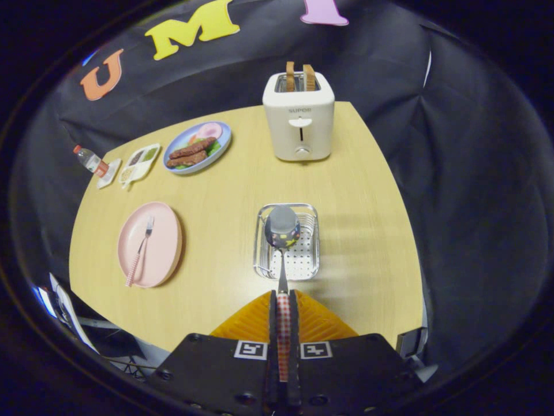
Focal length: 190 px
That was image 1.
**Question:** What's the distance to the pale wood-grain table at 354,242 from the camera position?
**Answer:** ~0.284 m.

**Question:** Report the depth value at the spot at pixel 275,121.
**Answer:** ~0.294 m.

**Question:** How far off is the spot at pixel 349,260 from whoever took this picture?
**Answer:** ~0.268 m.

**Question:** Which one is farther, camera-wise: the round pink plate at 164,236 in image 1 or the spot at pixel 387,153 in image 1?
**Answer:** The spot at pixel 387,153 in image 1.

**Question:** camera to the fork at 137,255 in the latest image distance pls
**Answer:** ~0.323 m.

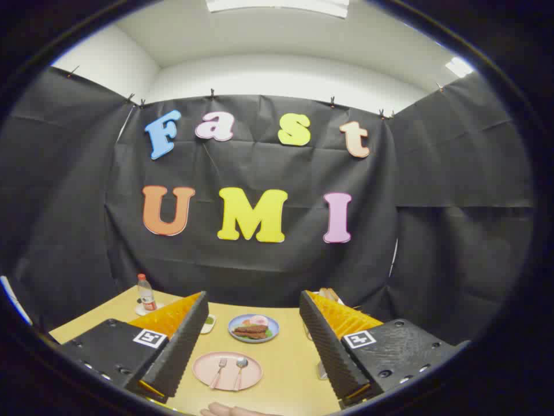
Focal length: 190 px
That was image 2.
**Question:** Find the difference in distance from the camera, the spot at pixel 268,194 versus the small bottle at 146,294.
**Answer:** ~0.468 m.

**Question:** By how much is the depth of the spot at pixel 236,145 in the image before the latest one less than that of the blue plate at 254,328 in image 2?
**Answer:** 0.116 m.

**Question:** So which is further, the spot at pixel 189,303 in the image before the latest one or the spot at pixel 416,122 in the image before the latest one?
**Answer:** The spot at pixel 416,122 in the image before the latest one.

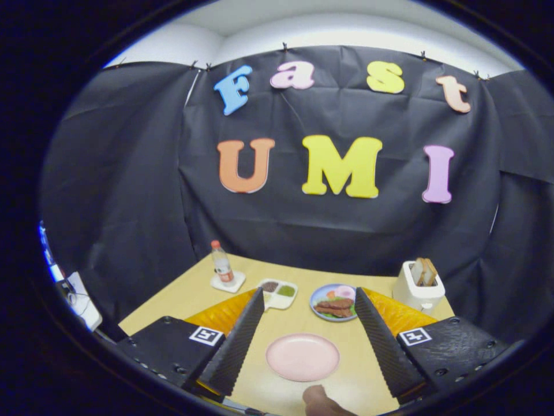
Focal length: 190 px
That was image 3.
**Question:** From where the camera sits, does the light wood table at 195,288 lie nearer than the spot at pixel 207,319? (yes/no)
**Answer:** No.

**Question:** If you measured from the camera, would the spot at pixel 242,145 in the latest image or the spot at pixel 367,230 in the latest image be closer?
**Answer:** The spot at pixel 367,230 in the latest image.

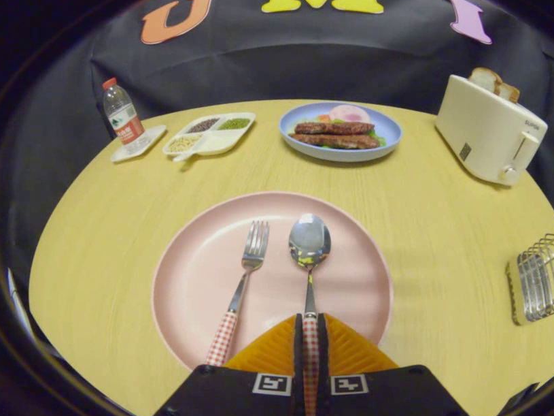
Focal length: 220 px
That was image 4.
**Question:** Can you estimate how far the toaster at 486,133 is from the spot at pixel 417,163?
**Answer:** ~0.137 m.

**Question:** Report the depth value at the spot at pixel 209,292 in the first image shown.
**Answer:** ~0.275 m.

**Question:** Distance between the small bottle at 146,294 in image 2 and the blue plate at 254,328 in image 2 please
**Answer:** ~0.451 m.

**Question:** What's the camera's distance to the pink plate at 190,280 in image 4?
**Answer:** ~0.188 m.

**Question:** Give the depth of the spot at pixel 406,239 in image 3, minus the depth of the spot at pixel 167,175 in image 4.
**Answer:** 0.383 m.

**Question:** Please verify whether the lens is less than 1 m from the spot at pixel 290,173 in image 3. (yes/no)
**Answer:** Yes.

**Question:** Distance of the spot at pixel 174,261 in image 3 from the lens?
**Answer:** ~1.042 m.

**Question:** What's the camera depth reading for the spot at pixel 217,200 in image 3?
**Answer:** ~1.011 m.

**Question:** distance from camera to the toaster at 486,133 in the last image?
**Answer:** ~0.187 m.

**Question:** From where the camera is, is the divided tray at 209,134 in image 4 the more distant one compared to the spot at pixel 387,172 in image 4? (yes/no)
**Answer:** Yes.

